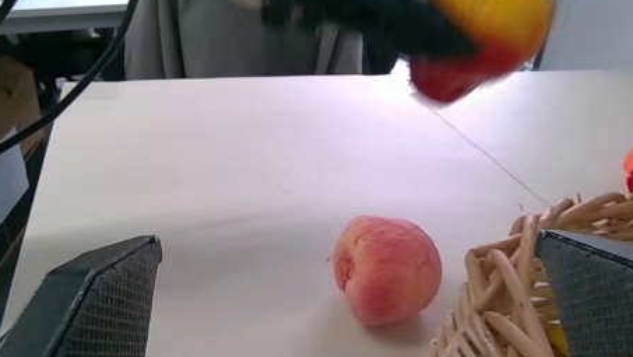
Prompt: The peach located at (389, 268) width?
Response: ~0.059 meters.

